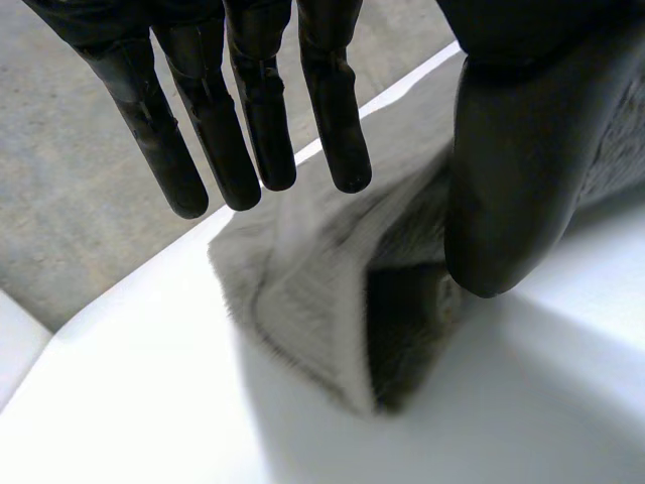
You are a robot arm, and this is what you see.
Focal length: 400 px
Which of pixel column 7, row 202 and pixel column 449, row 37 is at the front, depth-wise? Pixel column 7, row 202
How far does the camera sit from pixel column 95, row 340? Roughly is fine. Around 37 cm
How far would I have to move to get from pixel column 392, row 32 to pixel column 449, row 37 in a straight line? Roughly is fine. Around 10 cm
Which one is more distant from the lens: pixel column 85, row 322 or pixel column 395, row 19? Pixel column 395, row 19
